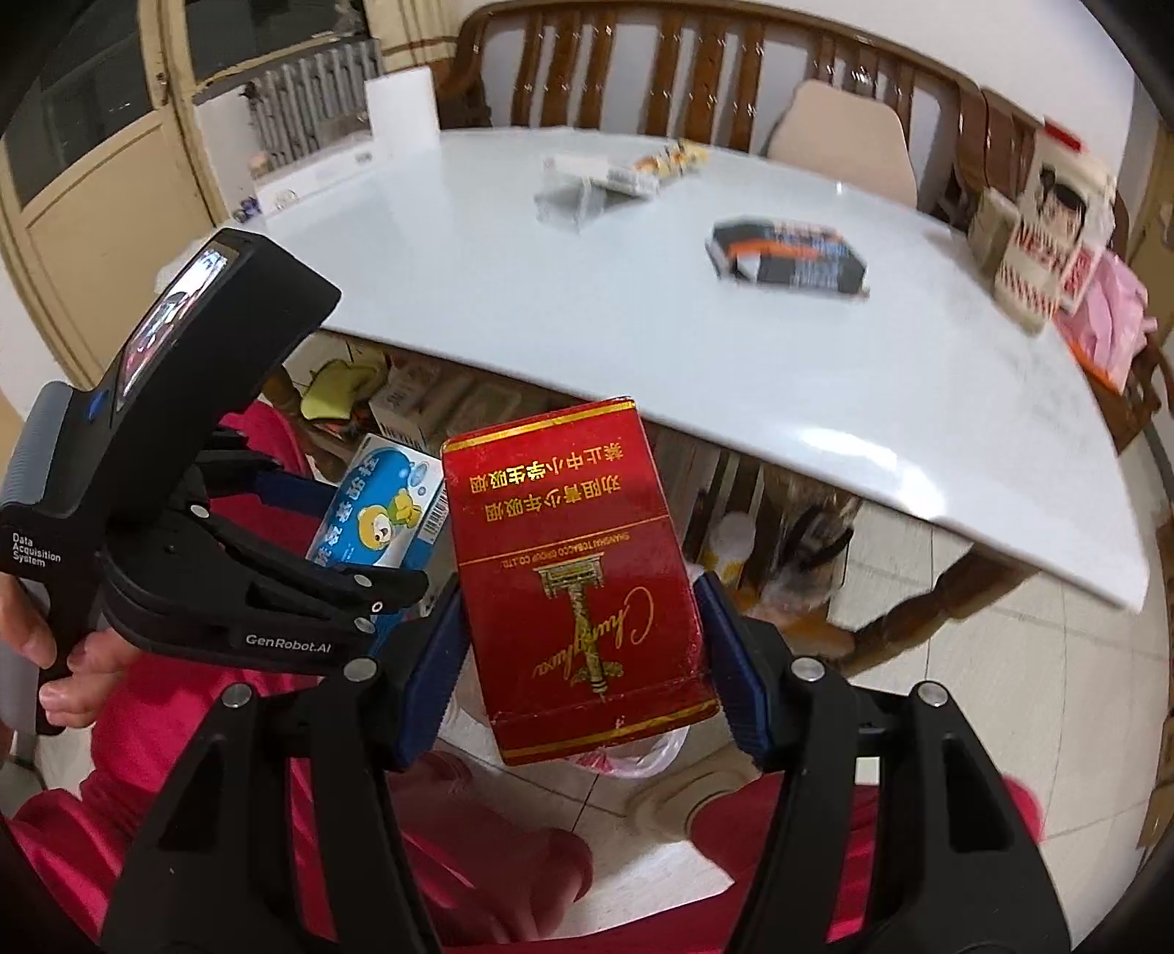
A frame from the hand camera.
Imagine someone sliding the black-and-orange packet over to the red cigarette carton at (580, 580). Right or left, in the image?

Left

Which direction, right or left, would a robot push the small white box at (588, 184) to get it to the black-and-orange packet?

Right

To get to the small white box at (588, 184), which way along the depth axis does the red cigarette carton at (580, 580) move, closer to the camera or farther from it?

Farther

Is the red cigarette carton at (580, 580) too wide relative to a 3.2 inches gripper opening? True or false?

False

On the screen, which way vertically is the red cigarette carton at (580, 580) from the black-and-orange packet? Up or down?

Down

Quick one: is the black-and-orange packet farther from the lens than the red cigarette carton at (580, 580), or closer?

Farther

